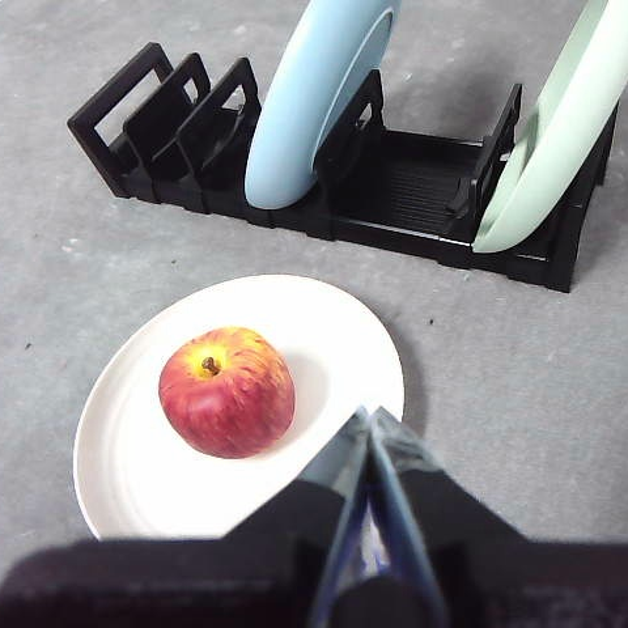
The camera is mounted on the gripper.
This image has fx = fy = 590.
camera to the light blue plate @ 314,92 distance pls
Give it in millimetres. Estimated at 331 millimetres.
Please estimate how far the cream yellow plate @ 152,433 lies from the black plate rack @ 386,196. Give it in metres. 0.246 metres
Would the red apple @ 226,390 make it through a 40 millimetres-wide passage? no
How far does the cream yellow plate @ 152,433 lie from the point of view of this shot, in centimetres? Depth: 37.6 centimetres.
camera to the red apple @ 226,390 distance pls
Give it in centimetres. The red apple @ 226,390 sits about 30.9 centimetres away.
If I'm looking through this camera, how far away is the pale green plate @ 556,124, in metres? Its depth is about 0.273 metres.
